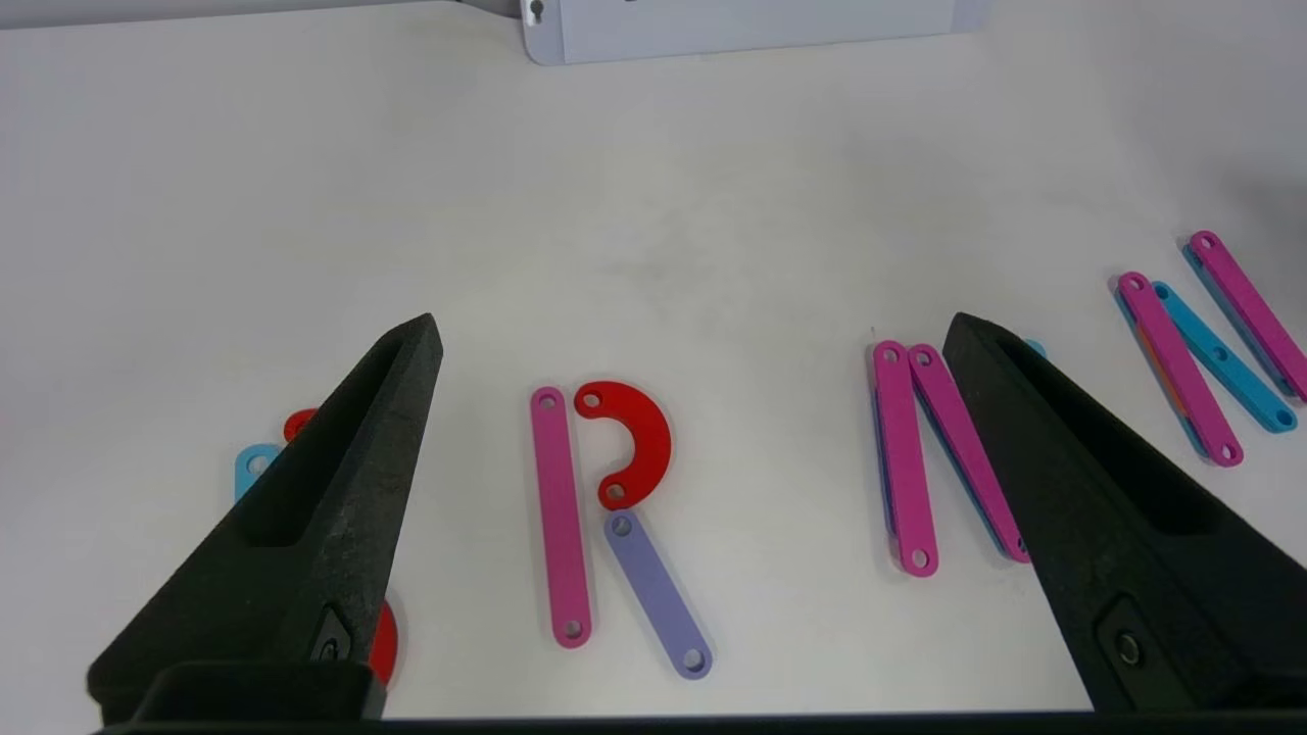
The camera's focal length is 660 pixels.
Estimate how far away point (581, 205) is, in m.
0.41
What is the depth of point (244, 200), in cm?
38.2
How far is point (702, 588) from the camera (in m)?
0.33
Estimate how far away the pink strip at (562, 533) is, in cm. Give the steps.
Real size ~ 13.0 cm
Edges: (547, 386), (574, 649)
Apparent size = sqrt((574 - 547)**2 + (649 - 386)**2) = 264 px
Depth = focal length * real size / apparent size = 660 * 13.0 / 264 = 32.5 cm
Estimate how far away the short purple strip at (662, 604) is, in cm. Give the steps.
Real size ~ 8.8 cm
Edges: (612, 512), (702, 677)
Apparent size = sqrt((702 - 612)**2 + (677 - 512)**2) = 188 px
Depth = focal length * real size / apparent size = 660 * 8.8 / 188 = 30.9 cm
